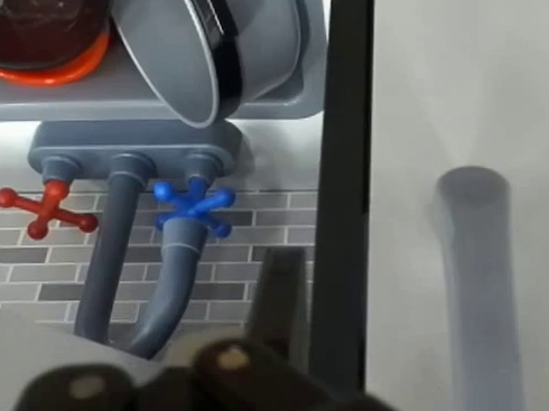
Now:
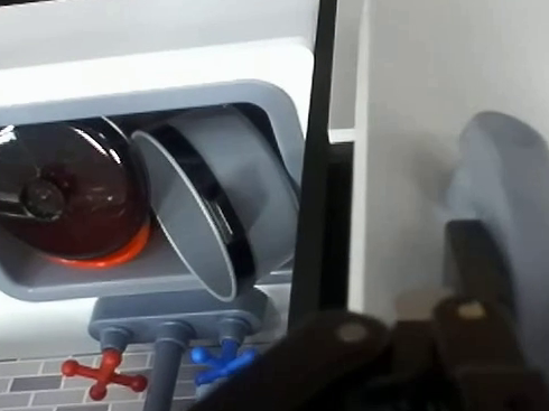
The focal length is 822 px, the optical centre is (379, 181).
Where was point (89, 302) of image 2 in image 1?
[29, 127]
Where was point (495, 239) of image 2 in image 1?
moved
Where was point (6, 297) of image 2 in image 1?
out of view
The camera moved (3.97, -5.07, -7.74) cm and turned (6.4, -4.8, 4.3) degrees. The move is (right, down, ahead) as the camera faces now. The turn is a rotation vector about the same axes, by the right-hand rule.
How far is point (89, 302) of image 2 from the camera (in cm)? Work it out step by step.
In image 1: (29, 127)
Lens distortion: small
With the camera's turn undone = (29, 127) rotated by (-6.4, 4.8, -4.3) degrees = (108, 242)
Shift in y = 242 − 302 = -60 px
Pixels from centre = 242 − 181 = 61 px
Depth = (focal length × move down − pixels from centre × move ahead) ÷ shift = (822 × (-5.07) − 61 × (-7.74)) ÷ (-60) = (-4167.54 − (-472.14)) ÷ (-60) = -3695.4 ÷ (-60) = 61.6 cm
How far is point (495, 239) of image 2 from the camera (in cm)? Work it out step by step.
In image 1: it moved, so can't triangulate
Depth ≈ 15.7 cm
